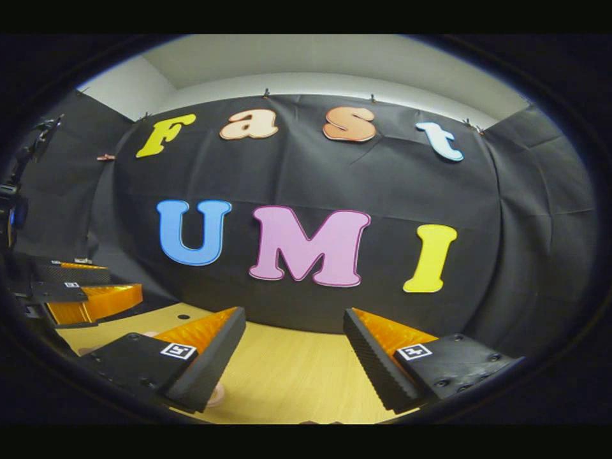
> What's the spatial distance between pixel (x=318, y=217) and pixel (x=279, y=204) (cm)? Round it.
Straight line: 13 centimetres.
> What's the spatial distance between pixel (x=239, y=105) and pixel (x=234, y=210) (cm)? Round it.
Straight line: 56 centimetres.
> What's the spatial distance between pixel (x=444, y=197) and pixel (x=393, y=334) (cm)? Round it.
Straight line: 68 centimetres.
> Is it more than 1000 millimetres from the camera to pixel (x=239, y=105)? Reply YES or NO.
NO.
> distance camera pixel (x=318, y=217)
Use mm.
That's 588 millimetres.
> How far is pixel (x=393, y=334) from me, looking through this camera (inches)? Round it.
4 inches from the camera.
